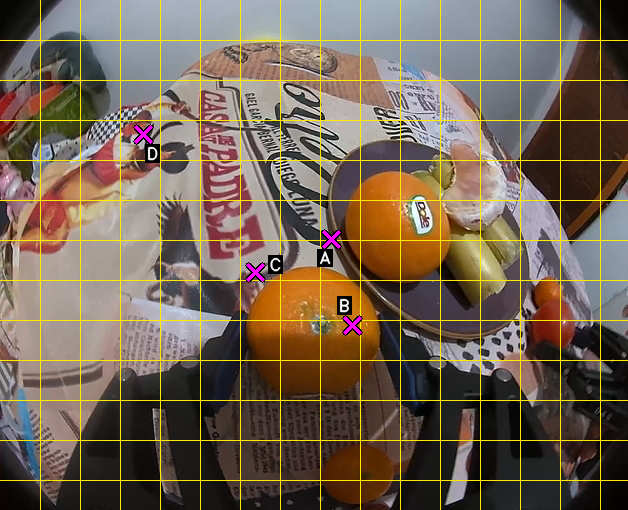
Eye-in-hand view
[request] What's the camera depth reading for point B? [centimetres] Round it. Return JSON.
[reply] {"result_cm": 9}
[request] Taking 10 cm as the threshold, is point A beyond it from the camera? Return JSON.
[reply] {"result": true}
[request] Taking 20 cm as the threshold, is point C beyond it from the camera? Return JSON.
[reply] {"result": false}
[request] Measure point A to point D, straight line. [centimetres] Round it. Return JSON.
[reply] {"result_cm": 19}
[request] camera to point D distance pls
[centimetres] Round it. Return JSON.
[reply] {"result_cm": 16}
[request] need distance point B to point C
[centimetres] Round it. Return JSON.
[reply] {"result_cm": 7}
